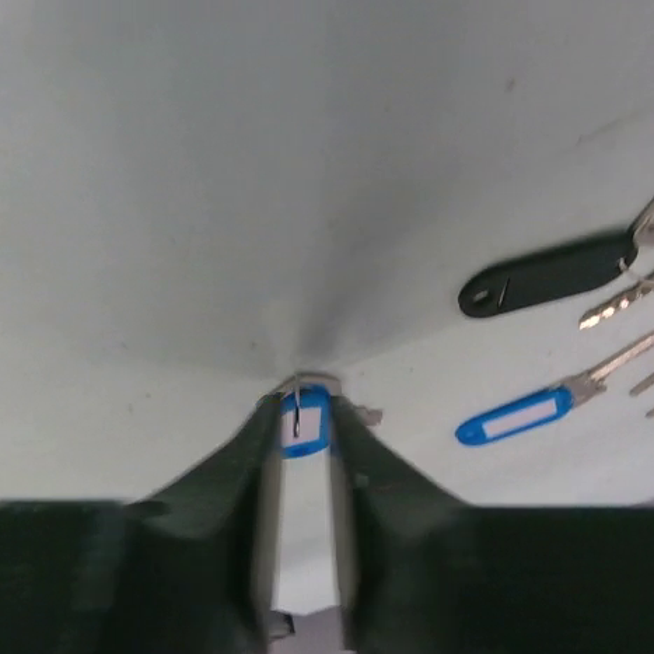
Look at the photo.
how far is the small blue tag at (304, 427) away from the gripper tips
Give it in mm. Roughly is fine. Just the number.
28
